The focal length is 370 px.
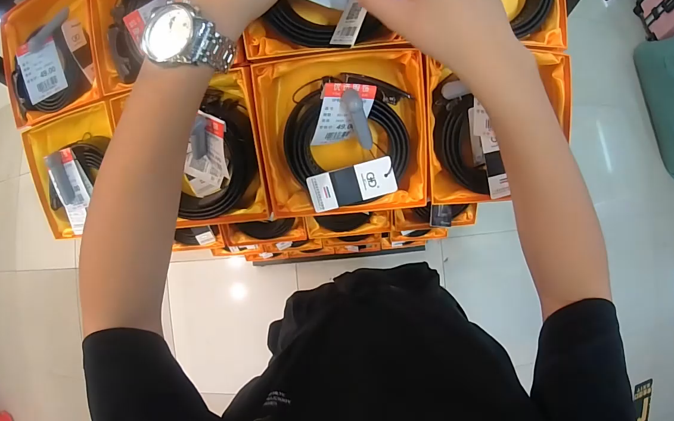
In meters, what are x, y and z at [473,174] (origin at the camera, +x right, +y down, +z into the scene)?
(0.131, -0.035, 0.338)

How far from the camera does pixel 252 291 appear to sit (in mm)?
4301

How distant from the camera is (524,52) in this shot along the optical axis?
211 millimetres

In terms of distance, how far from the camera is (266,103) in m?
0.33

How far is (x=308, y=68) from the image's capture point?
0.35m

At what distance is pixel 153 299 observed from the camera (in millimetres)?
253

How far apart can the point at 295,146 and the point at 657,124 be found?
2.22 metres

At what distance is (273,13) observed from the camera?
0.28 metres

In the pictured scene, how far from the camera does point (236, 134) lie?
0.34 m

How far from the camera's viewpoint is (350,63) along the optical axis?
1.161 ft

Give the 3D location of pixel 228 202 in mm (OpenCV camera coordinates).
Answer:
(-109, -8, 357)

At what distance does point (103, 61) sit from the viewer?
293 millimetres

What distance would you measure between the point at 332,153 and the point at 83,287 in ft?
0.86

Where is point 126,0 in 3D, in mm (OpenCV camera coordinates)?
(-201, -202, 266)

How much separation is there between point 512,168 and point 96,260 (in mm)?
311

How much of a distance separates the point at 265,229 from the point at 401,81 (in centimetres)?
40.0

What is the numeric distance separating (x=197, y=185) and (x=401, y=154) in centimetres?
22.0

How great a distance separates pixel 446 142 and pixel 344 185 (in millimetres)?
105
